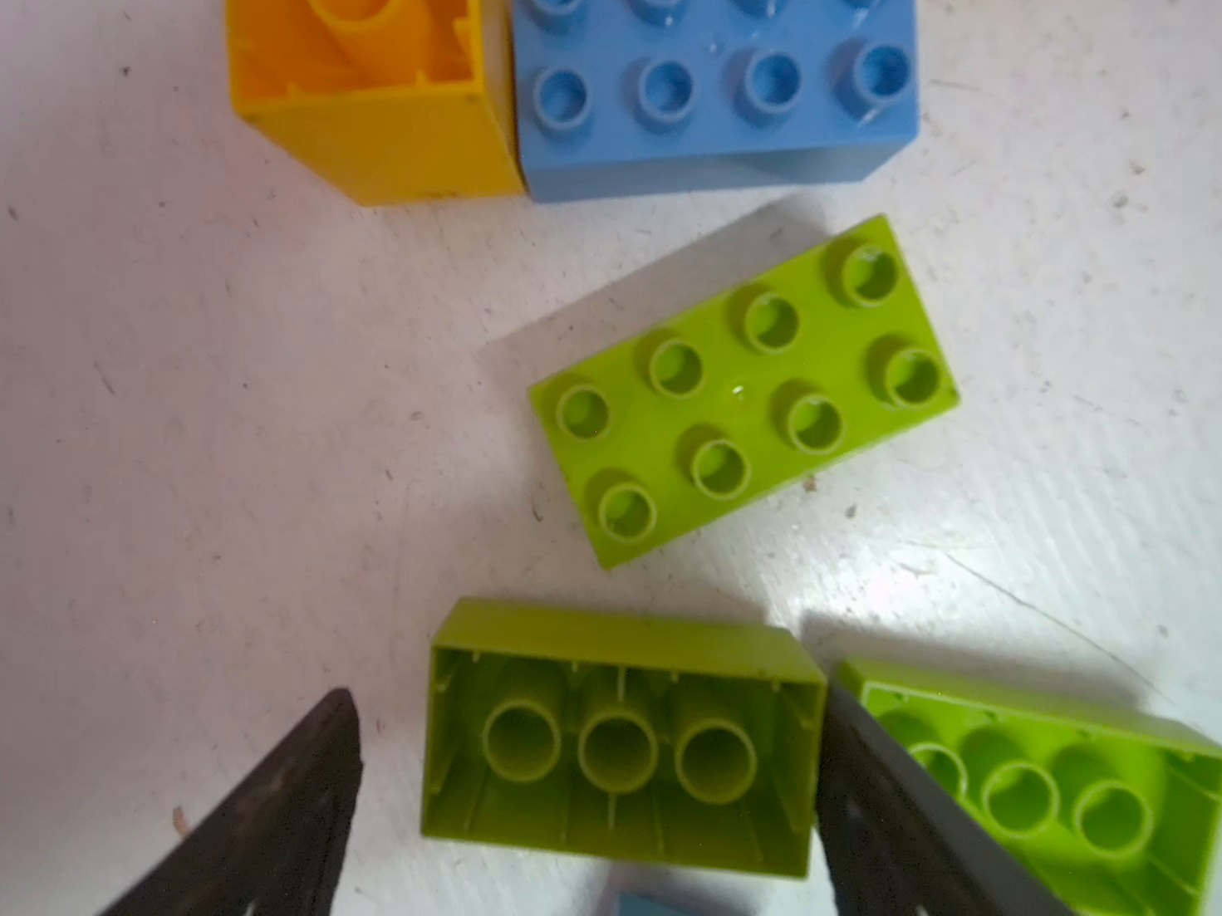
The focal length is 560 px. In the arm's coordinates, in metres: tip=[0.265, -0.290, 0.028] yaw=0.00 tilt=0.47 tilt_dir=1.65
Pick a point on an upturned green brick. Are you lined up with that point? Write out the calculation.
Upturned green brick: pixel (623, 748)
Where the gripper would land: (571, 731)
Error right in the image ~ 0.009 m
Error up in the image ~ -0.002 m
Image right, in the arm's axes = (cos(yaw), sin(yaw)) = (cos(0.00), sin(0.00)) = (1.000, 0.000)
Image up, in the arm's axes = (-sin(yaw), cos(yaw)) = (0.000, 1.000)
Move = error right * image right + error up * image up = 0.009 * (1.000, 0.000) + (-0.002) * (0.000, 1.000) = (0.009, -0.002) m
Target = tip + move = (0.265, -0.290) + (0.009, -0.002) = (0.274, -0.292) m
Distance to move = sqrt(0.009**2 + (-0.002)**2) = 0.009 m
Lined up (within 0.02 m)? 0.009 < 0.02, so yes
